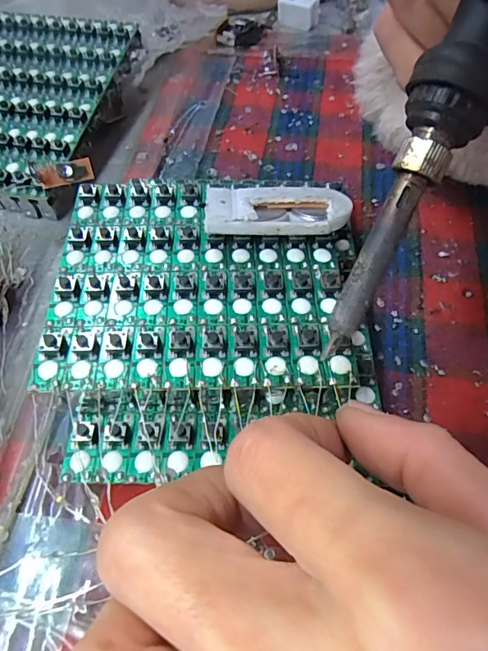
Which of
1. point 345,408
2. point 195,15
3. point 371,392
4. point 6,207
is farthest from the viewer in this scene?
point 195,15

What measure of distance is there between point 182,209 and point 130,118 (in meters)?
0.121

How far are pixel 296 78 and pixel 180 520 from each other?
0.278 meters

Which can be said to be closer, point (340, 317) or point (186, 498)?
point (186, 498)

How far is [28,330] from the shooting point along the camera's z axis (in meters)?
0.185

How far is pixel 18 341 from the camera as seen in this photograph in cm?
18.2

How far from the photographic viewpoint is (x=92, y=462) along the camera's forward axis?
138 mm

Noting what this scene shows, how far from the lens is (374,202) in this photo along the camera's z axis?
223 millimetres

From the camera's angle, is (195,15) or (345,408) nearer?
(345,408)

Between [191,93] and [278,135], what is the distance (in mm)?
63

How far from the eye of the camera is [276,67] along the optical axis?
284mm

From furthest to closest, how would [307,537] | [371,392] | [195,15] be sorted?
1. [195,15]
2. [371,392]
3. [307,537]

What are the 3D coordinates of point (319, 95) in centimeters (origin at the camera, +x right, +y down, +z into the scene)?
(4.4, -13.5, 27.7)

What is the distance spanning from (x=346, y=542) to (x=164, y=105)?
0.260 meters

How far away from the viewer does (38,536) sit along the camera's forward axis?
0.139 m

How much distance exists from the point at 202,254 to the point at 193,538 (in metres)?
0.104

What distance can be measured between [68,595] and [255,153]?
20.5 centimetres

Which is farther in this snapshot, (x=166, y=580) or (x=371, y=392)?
(x=371, y=392)

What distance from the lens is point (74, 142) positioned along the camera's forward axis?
223mm

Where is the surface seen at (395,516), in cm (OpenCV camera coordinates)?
(2.2, 2.7, 6.8)

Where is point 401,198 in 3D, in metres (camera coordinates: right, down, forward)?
(0.040, -0.032, 0.120)

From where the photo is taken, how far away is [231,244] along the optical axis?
0.546 feet

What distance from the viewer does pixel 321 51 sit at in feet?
0.997
